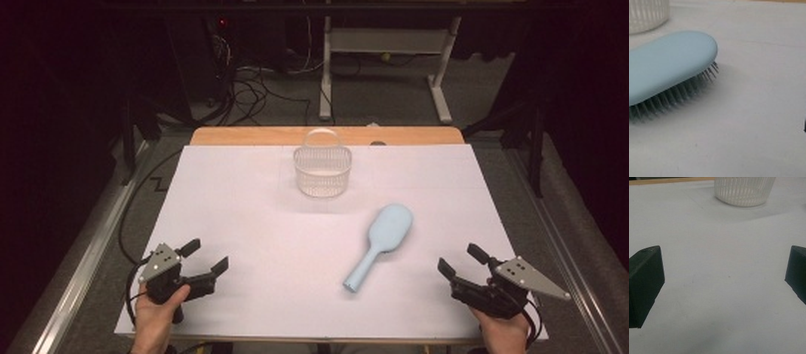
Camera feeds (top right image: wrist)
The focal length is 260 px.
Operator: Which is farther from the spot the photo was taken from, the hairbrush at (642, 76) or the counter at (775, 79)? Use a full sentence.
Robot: In terms of distance to the camera, between the hairbrush at (642, 76) and the counter at (775, 79) the larger belongs to the counter.
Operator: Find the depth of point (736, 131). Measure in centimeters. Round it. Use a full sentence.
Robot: Along the camera's viewing axis, point (736, 131) is 21 cm out.
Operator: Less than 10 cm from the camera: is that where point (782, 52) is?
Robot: no
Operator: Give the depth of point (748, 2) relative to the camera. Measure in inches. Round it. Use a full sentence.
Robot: Measured from the camera, point (748, 2) is 17 in away.
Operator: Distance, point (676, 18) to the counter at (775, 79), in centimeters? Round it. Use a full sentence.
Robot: Measured in 3D, the distance from point (676, 18) to the counter at (775, 79) is 21 cm.
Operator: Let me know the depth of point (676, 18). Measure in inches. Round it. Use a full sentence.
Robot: Seen from the camera, point (676, 18) lies at a depth of 16 in.
